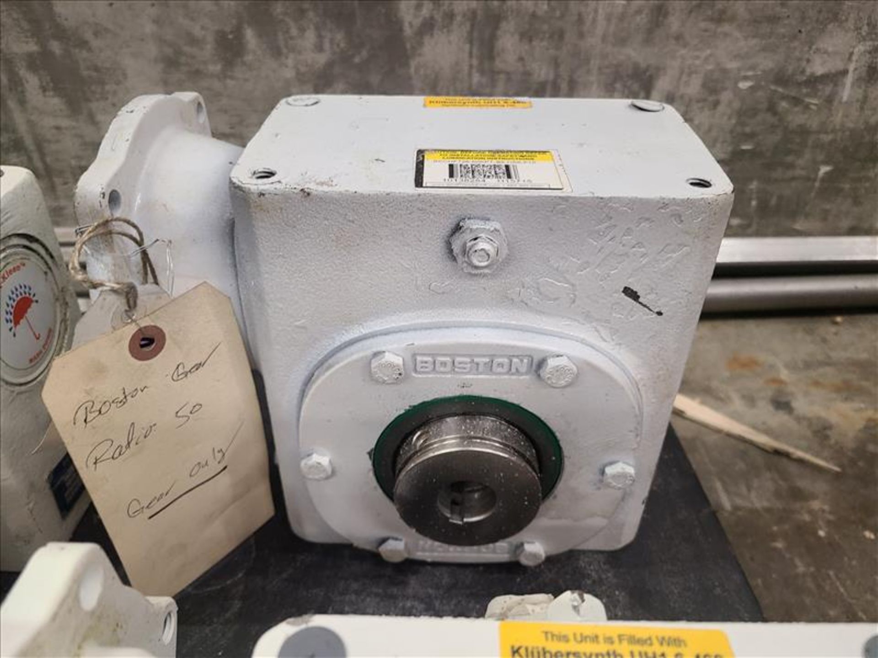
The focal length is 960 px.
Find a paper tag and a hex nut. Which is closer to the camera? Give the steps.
Paper tag: at (166, 438), depth ≈ 41.8 cm
Hex nut: at (479, 246), depth ≈ 36.1 cm
Depths: 36.1 < 41.8
Answer: hex nut
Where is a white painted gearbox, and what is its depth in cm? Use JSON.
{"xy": [441, 303], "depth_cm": 38.5}
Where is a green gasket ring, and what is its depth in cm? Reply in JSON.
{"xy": [468, 406], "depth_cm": 40.6}
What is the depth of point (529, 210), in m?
0.361
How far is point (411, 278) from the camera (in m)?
0.378
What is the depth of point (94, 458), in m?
0.397
